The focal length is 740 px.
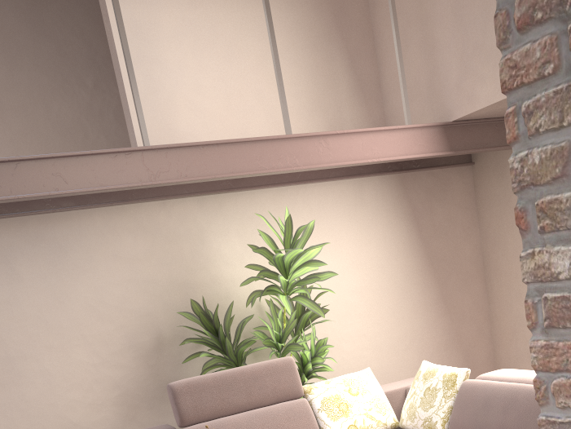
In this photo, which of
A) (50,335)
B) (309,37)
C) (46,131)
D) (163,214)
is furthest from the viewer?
(46,131)

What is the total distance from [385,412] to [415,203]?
208cm

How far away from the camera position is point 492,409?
3662mm

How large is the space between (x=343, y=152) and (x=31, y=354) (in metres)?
2.34

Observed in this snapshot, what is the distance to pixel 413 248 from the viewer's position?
19.5ft

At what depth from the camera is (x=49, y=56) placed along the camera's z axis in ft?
22.7

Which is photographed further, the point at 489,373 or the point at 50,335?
the point at 50,335

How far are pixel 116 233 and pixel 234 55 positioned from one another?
1.51 meters

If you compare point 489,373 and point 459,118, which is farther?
point 459,118

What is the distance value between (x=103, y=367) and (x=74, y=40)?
3.19 metres

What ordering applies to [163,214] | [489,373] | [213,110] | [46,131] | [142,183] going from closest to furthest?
[489,373] < [142,183] < [163,214] < [213,110] < [46,131]

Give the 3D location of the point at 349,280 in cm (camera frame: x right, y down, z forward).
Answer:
(48, 48, 568)

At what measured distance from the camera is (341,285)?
565 cm

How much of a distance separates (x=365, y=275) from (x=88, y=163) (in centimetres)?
225

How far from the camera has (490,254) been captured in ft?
20.0

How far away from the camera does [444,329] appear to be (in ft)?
19.5

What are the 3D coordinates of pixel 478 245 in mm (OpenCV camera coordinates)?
(1584, 230, 6183)

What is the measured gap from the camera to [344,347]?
5.59 m

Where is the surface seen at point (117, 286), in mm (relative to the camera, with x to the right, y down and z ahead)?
(-1093, 468, 5021)

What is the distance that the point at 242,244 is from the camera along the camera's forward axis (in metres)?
5.39

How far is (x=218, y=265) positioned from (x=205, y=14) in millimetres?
1645

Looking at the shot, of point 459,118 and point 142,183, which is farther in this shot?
point 459,118

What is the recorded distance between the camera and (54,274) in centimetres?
489
